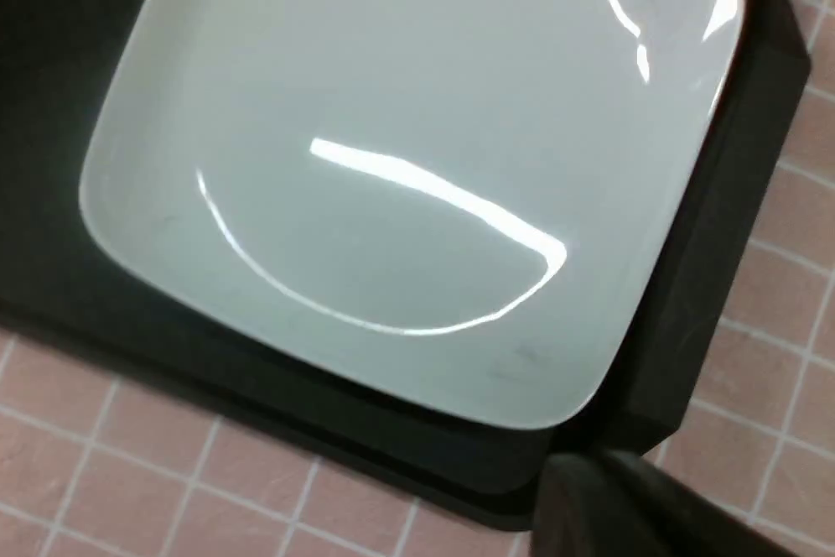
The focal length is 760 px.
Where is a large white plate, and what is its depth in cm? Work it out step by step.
Location: (386, 173)
Edges: (129, 41), (666, 232)
Apparent size = √((666 - 129)² + (232 - 41)²) = 570 px
True size ≈ 25.3 cm
Distance from the camera = focal length × true size / apparent size = 760 × 25.3 / 570 = 33.7 cm
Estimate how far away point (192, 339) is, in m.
0.34
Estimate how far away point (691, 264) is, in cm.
33.5
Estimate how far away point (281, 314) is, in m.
0.34
